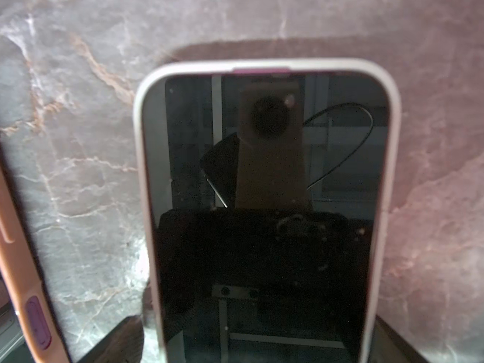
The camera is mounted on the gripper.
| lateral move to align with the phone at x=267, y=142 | 0.006 meters to the right. |
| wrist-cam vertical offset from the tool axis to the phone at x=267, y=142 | 0.066 meters up. |
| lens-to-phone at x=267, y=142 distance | 0.078 meters. |
